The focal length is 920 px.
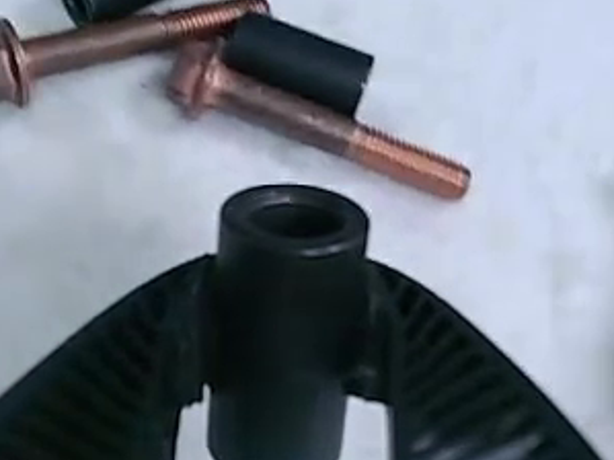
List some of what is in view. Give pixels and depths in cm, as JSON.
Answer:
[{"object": "black sleeve", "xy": [284, 368], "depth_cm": 12.1}]

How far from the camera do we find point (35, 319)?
18.3cm

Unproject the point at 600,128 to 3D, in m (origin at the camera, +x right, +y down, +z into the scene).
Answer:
(0.077, -0.027, 0.241)

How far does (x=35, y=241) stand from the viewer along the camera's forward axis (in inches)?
7.52

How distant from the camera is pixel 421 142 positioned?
226 millimetres

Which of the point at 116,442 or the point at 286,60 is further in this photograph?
the point at 286,60

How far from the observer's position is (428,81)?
0.236 m

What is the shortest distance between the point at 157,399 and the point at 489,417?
36 millimetres

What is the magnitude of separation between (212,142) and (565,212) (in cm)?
8.7

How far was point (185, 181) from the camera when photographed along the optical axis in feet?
0.676

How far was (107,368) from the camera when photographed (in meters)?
0.107

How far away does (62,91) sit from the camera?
0.210 meters

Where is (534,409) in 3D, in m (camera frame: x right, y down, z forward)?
(0.024, 0.019, 0.100)

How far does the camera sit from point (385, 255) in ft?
0.680

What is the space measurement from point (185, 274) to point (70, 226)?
0.076m

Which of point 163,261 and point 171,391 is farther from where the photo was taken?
point 163,261

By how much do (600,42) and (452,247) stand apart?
0.087 metres

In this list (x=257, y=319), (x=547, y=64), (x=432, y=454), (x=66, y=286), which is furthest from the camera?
(x=547, y=64)
